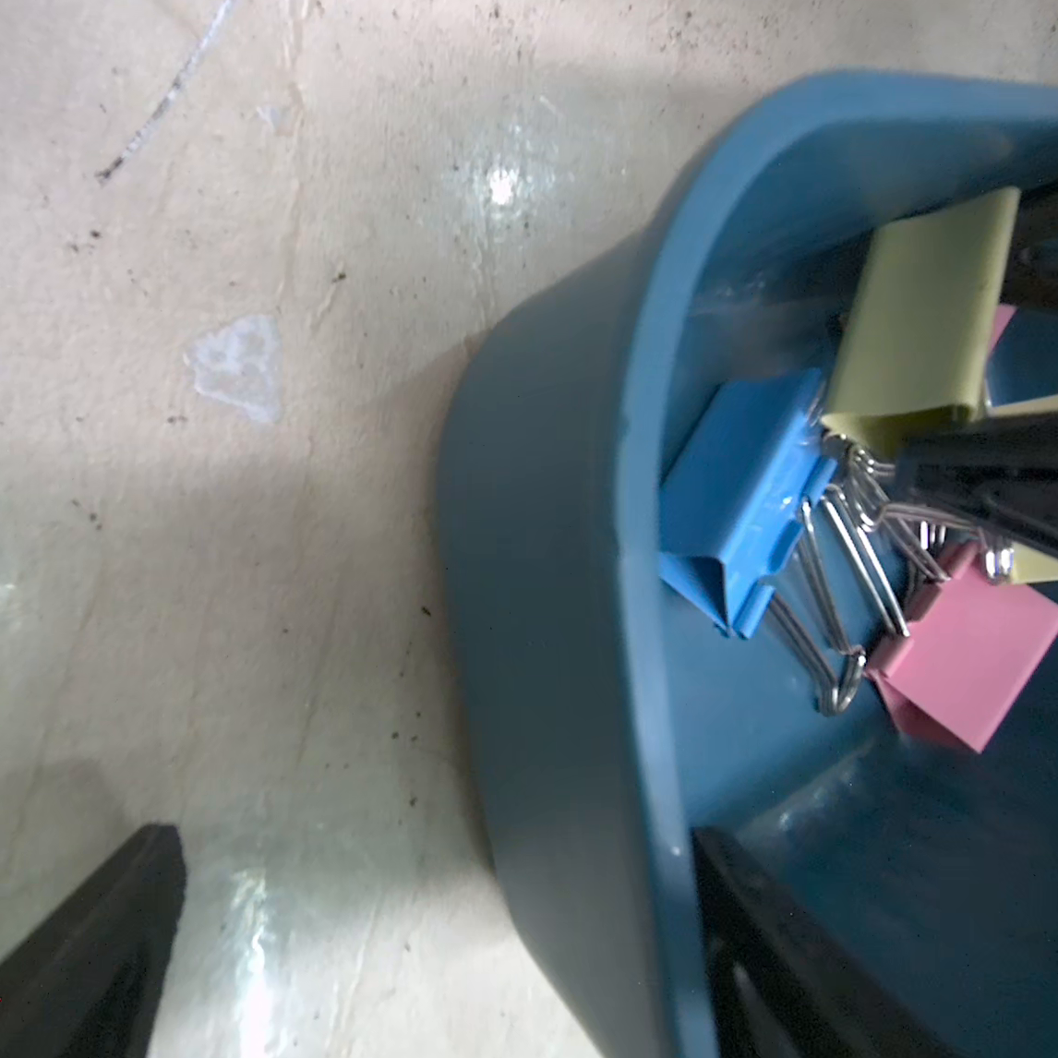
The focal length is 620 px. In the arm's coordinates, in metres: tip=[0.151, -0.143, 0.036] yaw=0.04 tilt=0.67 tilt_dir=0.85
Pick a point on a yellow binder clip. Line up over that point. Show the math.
Yellow binder clip: pixel (921, 322)
Going straight down, the gripper lands at: (390, 795)
Error right in the image ≈ 0.090 m
Error up in the image ≈ 0.083 m
Image right, in the arm's axes = (cos(yaw), sin(yaw)) = (cos(0.04), sin(0.04)) = (0.999, 0.040)
Image up, in the arm's axes = (-sin(yaw), cos(yaw)) = (-0.040, 0.999)
Move = error right · image right + error up · image up = 0.090 · (0.999, 0.040) + 0.083 · (-0.040, 0.999) = (0.087, 0.087) m
Target = tip + move = (0.151, -0.143) + (0.087, 0.087) = (0.238, -0.056) m
Distance to move = √(0.087² + 0.087²) = 0.123 m
Lined up before the move (within 0.02 m)? 0.123 ≥ 0.02, so no
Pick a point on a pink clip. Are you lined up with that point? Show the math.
Pink clip: pixel (973, 660)
Going straight down, the gripper lands at: (390, 795)
Error right in the image ≈ 0.163 m
Error up in the image ≈ 0.011 m
Image right, in the arm's axes = (cos(yaw), sin(yaw)) = (cos(0.04), sin(0.04)) = (0.999, 0.040)
Image up, in the arm's axes = (-sin(yaw), cos(yaw)) = (-0.040, 0.999)
Move = error right · image right + error up · image up = 0.163 · (0.999, 0.040) + 0.011 · (-0.040, 0.999) = (0.162, 0.018) m
Target = tip + move = (0.151, -0.143) + (0.162, 0.018) = (0.313, -0.125) m
Distance to move = √(0.162² + 0.018²) = 0.163 m
Lined up (within 0.02 m)? 0.163 ≥ 0.02, so no
